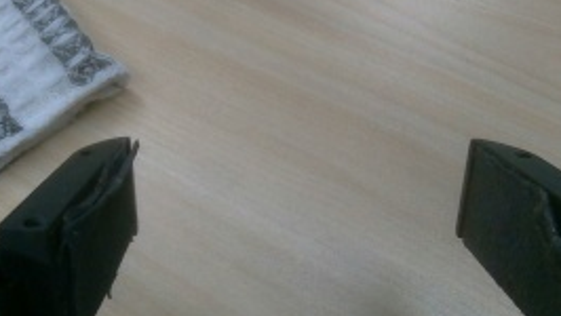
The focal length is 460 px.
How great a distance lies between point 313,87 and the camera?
0.162m

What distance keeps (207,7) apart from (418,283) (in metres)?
0.127

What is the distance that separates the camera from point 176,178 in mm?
143

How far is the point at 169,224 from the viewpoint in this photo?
0.135m

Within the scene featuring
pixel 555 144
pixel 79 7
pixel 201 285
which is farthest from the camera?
pixel 79 7

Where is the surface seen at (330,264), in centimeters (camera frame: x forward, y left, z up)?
(13.1, -1.4, -3.0)

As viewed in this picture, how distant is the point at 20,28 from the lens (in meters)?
0.158

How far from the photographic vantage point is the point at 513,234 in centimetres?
8.3

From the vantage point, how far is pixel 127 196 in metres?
0.086

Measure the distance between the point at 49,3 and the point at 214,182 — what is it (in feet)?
0.310

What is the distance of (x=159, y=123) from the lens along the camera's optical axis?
0.153 metres

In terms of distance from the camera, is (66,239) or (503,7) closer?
(66,239)

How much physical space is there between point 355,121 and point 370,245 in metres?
0.043

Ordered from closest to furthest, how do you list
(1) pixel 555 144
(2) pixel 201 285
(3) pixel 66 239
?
(3) pixel 66 239 → (2) pixel 201 285 → (1) pixel 555 144

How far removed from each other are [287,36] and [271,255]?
0.279ft

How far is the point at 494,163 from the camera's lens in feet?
0.285

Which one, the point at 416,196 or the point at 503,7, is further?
the point at 503,7

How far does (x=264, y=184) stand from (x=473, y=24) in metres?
0.106

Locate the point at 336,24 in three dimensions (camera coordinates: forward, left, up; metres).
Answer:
(0.177, -0.021, 0.052)

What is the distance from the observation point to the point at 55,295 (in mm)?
63

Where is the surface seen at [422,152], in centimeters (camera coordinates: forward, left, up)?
(15.0, -4.5, 0.2)

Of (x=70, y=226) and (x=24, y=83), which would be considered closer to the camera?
(x=70, y=226)
